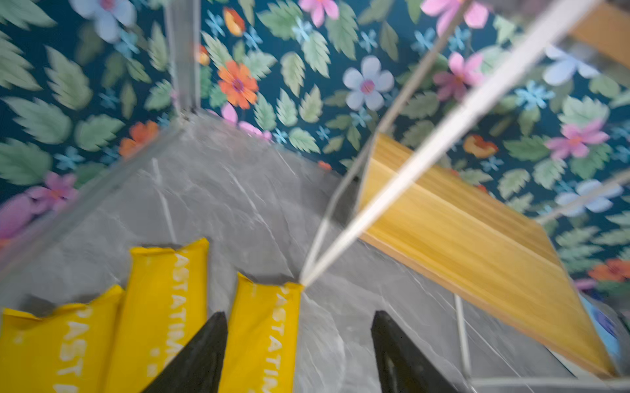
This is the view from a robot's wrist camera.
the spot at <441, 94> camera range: 39.5 centimetres
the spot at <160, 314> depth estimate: 23.3 centimetres
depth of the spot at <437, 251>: 23.1 centimetres
